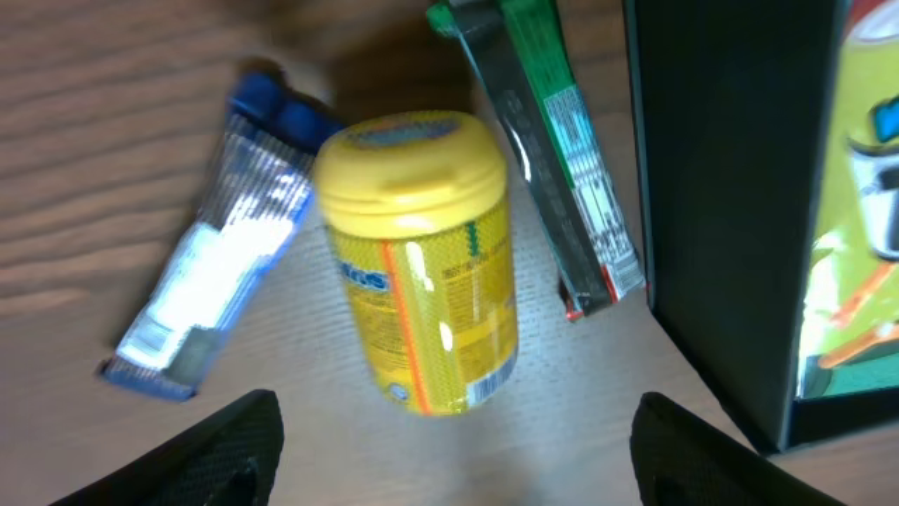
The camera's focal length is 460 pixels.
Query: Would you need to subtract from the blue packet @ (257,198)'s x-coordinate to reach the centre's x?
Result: no
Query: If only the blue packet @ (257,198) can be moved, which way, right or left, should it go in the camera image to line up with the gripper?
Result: right
